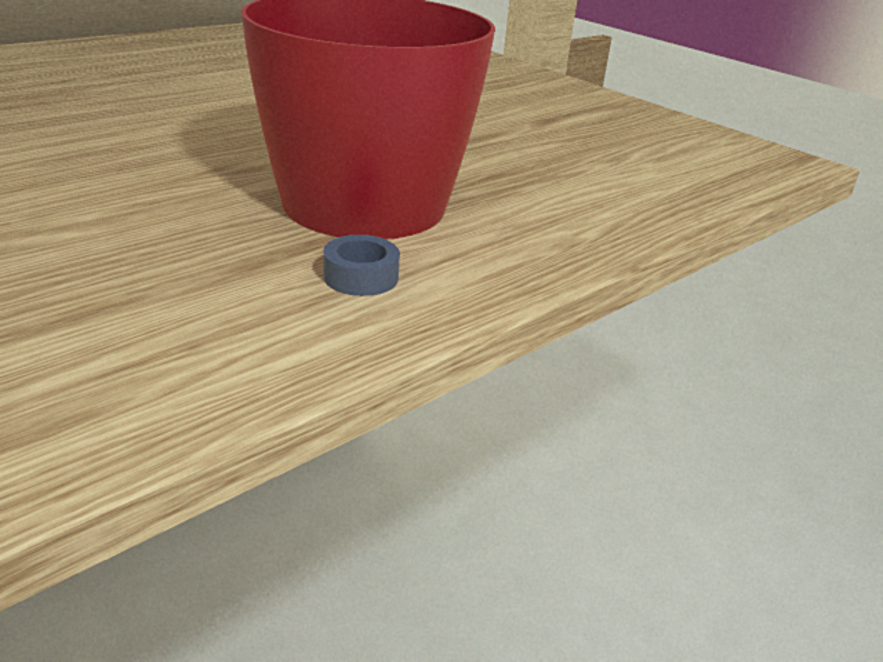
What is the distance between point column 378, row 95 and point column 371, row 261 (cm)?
10.6

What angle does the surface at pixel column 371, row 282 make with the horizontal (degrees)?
90

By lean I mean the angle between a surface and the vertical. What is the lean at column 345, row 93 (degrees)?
7

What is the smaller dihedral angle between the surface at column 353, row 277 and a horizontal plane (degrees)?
90

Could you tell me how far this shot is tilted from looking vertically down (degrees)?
58

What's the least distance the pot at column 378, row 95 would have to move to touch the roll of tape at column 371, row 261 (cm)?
2.6

